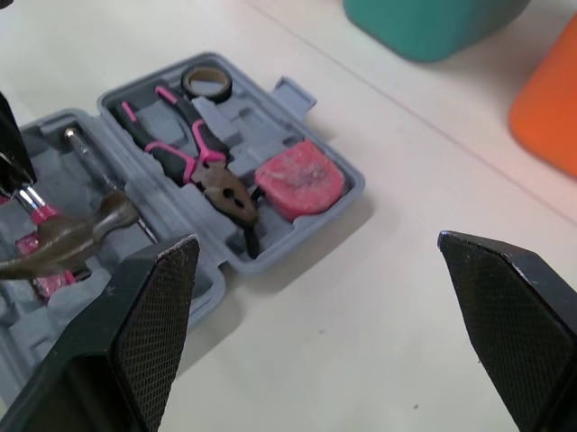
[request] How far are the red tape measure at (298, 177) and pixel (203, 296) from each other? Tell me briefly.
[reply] Approximately 10.5 centimetres.
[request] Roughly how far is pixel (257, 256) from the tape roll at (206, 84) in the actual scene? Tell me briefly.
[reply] Just about 17.8 centimetres.
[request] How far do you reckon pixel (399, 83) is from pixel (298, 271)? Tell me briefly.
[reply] Roughly 23.4 centimetres in a straight line.
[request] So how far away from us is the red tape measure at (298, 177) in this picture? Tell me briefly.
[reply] Estimated at 25.2 centimetres.
